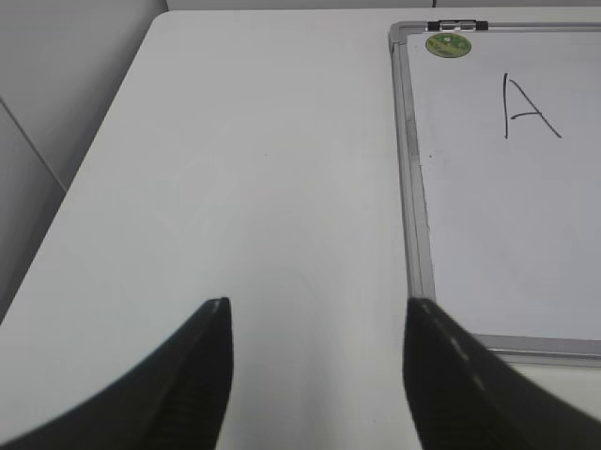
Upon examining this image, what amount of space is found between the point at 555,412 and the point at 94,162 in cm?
51.3

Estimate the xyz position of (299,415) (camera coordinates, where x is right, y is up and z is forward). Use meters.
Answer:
(-0.001, -0.146, 0.328)

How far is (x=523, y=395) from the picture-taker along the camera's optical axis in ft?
0.245

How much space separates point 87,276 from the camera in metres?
0.411

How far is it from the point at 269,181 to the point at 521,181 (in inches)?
9.73

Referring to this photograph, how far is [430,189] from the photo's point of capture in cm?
45.0

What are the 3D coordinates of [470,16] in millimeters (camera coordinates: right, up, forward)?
(237, 270, 649)

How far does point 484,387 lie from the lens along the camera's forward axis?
77 mm

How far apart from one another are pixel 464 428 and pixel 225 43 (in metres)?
0.637

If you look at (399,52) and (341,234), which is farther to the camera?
(399,52)

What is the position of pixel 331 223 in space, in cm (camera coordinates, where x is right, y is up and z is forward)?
(2.9, -1.3, 43.4)

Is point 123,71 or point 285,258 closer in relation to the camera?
point 285,258

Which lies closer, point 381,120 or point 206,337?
point 206,337

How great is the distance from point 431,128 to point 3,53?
0.437 meters

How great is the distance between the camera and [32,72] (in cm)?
48.7

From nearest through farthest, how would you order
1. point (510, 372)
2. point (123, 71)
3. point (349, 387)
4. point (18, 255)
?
point (510, 372) < point (349, 387) < point (18, 255) < point (123, 71)

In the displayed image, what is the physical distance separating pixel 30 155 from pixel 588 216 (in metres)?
0.555

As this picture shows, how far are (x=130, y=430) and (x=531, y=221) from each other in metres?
0.424

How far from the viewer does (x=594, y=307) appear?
36.4 centimetres

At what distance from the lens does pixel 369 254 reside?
41.0cm

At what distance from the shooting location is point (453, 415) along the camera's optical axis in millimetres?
84

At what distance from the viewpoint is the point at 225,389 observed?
0.114 metres

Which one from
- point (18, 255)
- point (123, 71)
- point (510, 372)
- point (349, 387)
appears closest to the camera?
point (510, 372)
